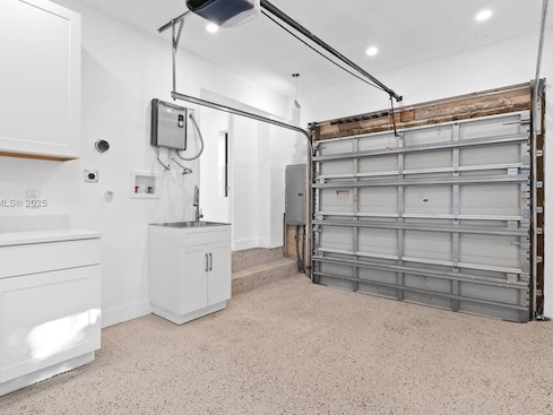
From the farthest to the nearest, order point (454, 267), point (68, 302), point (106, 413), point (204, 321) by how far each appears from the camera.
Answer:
1. point (454, 267)
2. point (204, 321)
3. point (68, 302)
4. point (106, 413)

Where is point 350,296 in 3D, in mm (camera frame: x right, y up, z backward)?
(945, -1159, -4296)

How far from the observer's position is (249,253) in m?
5.00

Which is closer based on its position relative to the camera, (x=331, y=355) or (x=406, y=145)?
(x=331, y=355)

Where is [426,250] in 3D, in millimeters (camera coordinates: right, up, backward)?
(1843, -528, -4107)

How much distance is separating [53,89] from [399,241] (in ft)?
13.1

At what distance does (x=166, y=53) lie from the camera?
3631 millimetres

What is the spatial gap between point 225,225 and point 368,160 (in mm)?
2191

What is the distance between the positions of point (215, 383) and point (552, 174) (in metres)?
3.79

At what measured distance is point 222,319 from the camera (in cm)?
336

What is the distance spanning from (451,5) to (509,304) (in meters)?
3.03

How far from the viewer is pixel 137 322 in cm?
323

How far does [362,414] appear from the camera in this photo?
6.31ft

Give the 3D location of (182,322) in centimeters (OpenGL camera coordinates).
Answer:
(-93, -114, -321)

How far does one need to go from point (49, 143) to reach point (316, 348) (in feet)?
8.80

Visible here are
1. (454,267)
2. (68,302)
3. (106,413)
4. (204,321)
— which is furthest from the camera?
(454,267)

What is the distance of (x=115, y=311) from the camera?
318 cm

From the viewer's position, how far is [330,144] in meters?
4.86

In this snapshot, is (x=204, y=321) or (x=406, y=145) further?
(x=406, y=145)

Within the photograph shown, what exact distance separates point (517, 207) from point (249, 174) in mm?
3684

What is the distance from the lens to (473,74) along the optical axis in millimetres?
3923

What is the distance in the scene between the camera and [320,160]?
489 centimetres
